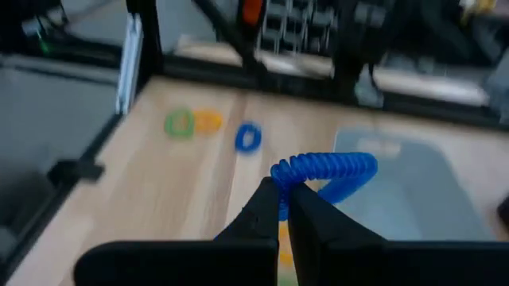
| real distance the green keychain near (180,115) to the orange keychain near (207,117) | 4.3 centimetres |
